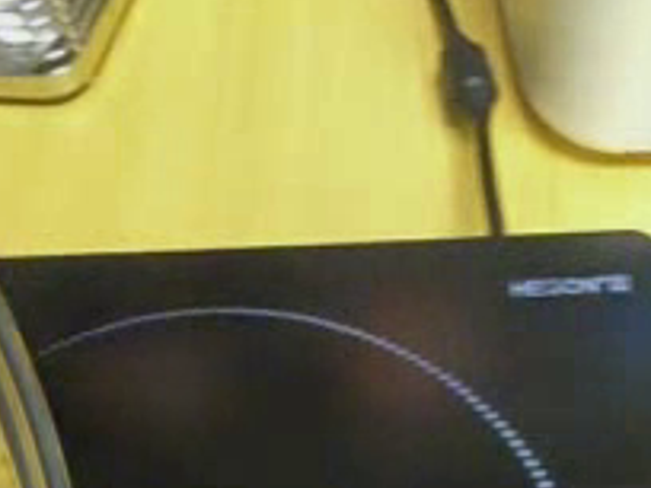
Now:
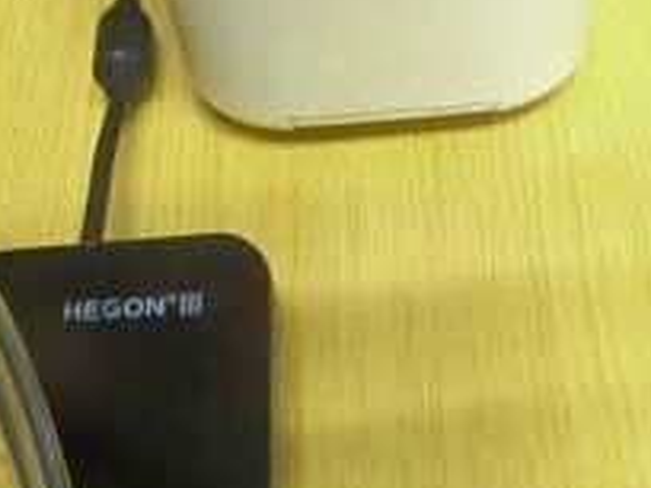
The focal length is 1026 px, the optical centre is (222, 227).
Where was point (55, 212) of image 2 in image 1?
[421, 214]
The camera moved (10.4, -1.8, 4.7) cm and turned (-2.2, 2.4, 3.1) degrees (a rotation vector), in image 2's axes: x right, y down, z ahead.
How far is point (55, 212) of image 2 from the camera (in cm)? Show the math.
Match in image 1: (421, 214)
Lens distortion: small
Without the rotation = (421, 214) rotated by (2.2, -2.4, -3.1) degrees = (375, 165)
Shift in x = 375 − 55 = 320 px
Pixels from centre = 375 − 222 = 153 px
Depth = (focal length × move right − pixels from centre × move ahead) ÷ shift = (1026 × 10.4 − 153 × 4.7) ÷ 320 = (10670.4 − 719.1) ÷ 320 = 9951.3 ÷ 320 = 31.1 cm
